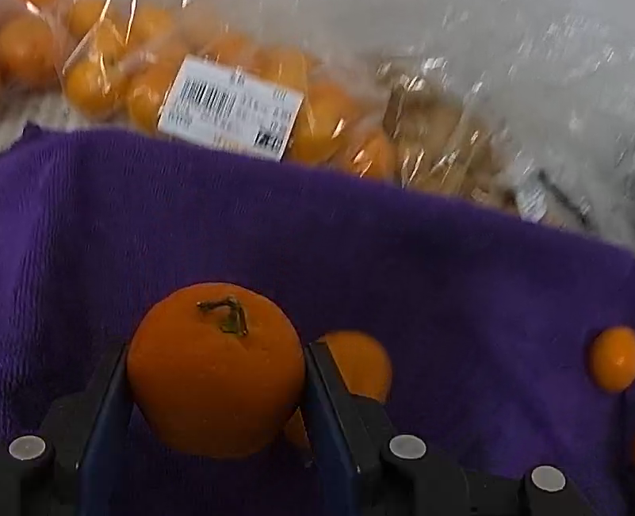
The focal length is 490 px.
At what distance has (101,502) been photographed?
0.237ft

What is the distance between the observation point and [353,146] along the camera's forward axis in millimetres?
231

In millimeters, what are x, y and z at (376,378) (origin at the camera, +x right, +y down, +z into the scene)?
(19, 37, 149)

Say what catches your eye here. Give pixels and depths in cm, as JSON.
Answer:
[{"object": "fuzzy purple towel", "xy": [304, 252], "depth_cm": 18.7}, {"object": "barcode label", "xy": [224, 93], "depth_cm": 20.3}, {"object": "green stem", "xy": [233, 319], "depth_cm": 10.3}]

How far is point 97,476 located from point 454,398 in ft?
0.501

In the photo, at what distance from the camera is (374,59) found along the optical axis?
0.256 metres

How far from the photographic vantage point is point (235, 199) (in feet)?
0.559

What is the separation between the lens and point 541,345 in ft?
0.754

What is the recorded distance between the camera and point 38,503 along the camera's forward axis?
6.1 cm

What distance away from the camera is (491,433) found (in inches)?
7.42

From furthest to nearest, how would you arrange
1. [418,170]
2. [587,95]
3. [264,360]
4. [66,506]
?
[587,95] > [418,170] > [264,360] > [66,506]

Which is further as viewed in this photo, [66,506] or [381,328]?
[381,328]

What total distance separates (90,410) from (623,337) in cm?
25.1

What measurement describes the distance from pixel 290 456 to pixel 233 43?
181 millimetres

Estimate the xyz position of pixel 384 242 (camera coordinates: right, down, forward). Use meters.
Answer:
(0.028, -0.006, 0.201)

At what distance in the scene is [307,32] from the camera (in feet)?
0.769

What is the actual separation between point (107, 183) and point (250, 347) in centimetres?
8.5

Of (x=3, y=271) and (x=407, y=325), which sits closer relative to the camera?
(x=3, y=271)
